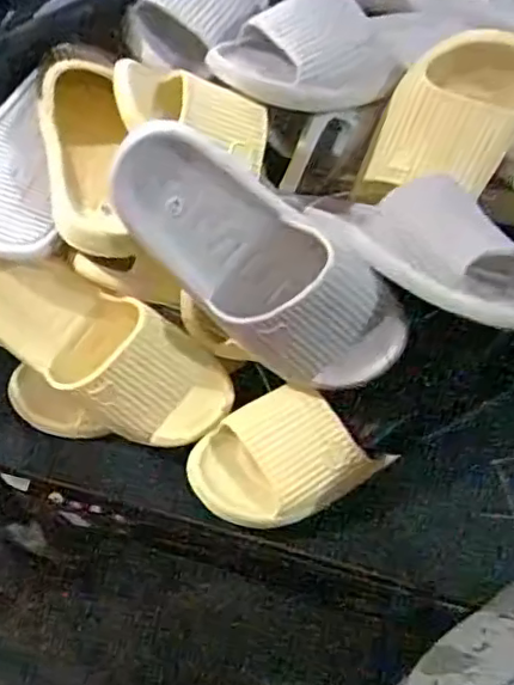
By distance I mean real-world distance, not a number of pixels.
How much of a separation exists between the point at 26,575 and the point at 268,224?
50.7 cm

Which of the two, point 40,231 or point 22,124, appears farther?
point 22,124

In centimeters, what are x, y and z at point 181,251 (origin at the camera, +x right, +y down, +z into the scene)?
(-6.0, -6.9, 55.5)

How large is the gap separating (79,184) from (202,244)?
0.124 m

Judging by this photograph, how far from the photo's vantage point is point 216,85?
0.624 m

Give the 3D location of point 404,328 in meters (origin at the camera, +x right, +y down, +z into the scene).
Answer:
(0.118, -0.010, 0.595)

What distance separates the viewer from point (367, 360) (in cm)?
59.4

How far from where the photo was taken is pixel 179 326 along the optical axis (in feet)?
2.009

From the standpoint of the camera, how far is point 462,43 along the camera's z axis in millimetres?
615

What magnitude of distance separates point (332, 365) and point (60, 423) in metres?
0.251

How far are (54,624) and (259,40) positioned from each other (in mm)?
656

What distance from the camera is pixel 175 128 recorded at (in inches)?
20.46

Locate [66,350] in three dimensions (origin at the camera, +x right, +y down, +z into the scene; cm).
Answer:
(-16.4, 0.7, 59.8)

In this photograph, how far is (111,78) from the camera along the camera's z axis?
1.980 ft

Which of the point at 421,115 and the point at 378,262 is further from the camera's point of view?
the point at 421,115

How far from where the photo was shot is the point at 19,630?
78.3cm

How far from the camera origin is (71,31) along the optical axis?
0.635 m

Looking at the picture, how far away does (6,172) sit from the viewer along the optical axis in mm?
602

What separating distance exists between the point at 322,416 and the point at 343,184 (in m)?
0.260

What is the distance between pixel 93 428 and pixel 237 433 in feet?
0.429
